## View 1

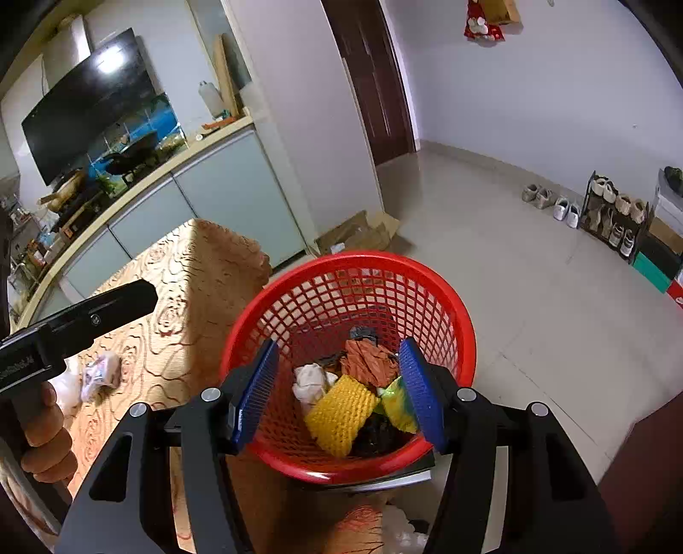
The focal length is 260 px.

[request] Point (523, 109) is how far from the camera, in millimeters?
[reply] 1037 mm
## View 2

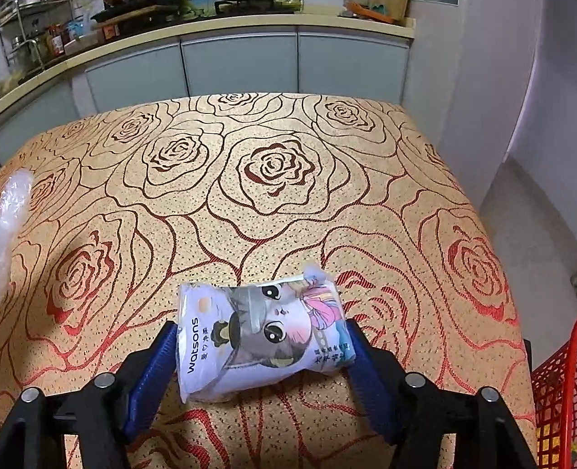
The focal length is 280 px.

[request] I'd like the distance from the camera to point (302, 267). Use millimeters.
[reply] 152 mm
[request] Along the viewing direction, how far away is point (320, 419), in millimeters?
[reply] 98 mm
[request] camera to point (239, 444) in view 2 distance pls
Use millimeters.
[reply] 89 mm
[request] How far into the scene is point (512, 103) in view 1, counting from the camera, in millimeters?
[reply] 1073 mm
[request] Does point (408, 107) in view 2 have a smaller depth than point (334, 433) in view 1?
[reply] no
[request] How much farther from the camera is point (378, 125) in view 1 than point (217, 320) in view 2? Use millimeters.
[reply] 1698 mm
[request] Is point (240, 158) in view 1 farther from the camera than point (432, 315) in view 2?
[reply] yes
